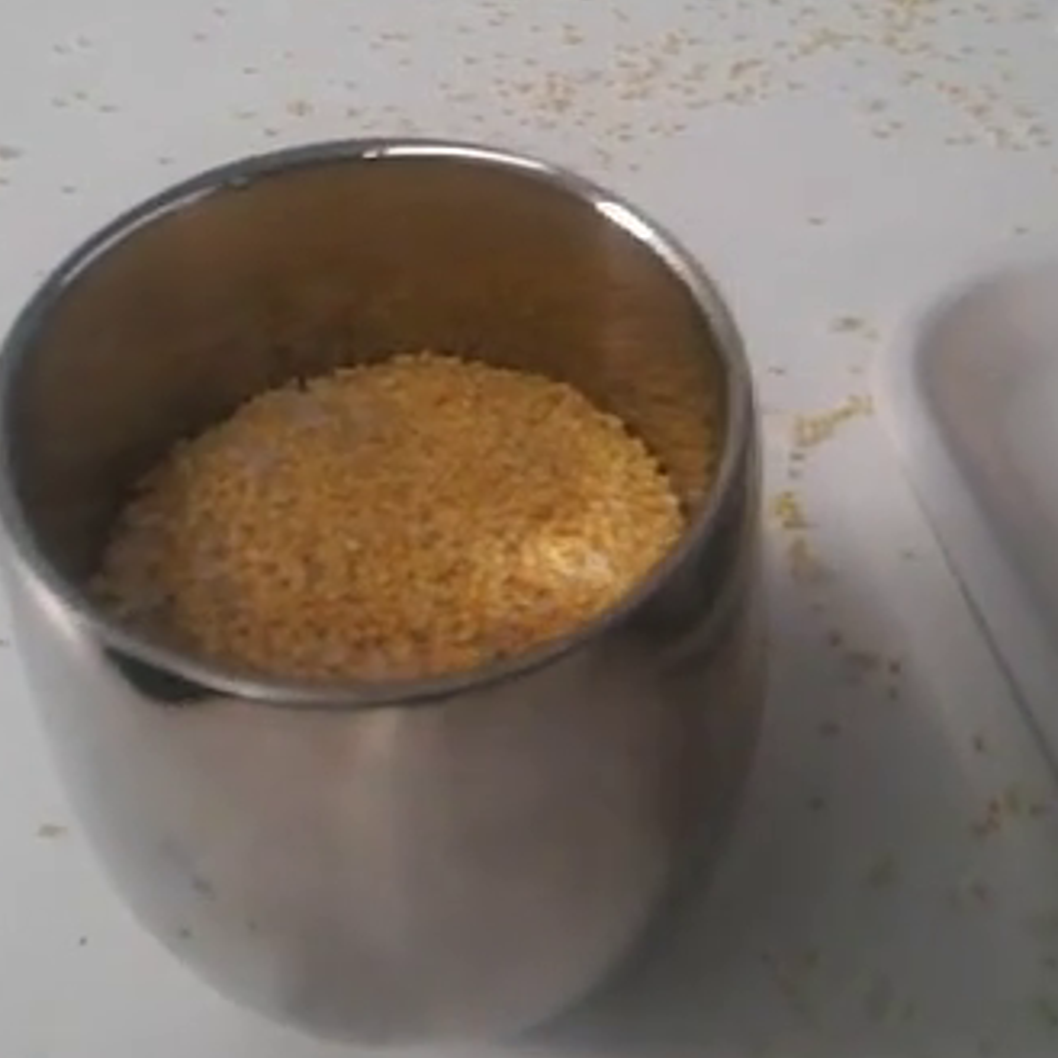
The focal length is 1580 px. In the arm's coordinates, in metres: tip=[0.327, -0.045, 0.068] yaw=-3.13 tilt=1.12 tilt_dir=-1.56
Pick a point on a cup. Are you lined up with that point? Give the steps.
Cup: at (387, 863)
Spot straight below the gripper: (505, 987)
Offset right in the image ≈ -0.010 m
Offset up in the image ≈ 0.003 m
Image right, in the arm's axes = (cos(yaw), sin(yaw)) = (cos(-3.13), sin(-3.13)) = (-1.000, -0.012)
Image up, in the arm's axes = (-sin(yaw), cos(yaw)) = (0.012, -1.000)
Move = offset right × image right + offset up × image up = -0.010 × (-1.000, -0.012) + 0.003 × (0.012, -1.000) = (0.010, -0.003) m
Goal = tip + move = (0.327, -0.045) + (0.010, -0.003) = (0.337, -0.048) m
Length of the move = √(0.010² + (-0.003)²) = 0.010 m
Lined up (within 0.02 m)? 0.010 < 0.02, so yes
